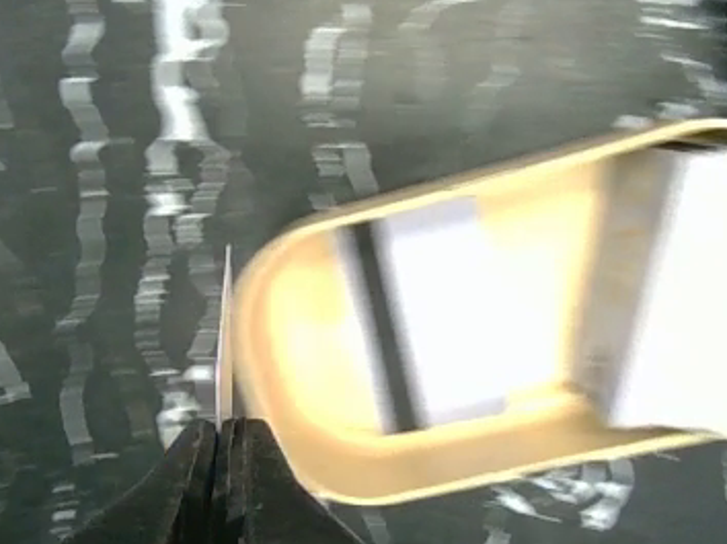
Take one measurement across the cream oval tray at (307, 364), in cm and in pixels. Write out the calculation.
True size ≈ 10.4 cm
Edges: (503, 165), (563, 463)
Size in the image = √((563 - 503)² + (463 - 165)²) = 304 px
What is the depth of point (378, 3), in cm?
27.9
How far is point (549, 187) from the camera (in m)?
0.285
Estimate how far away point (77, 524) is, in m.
0.355
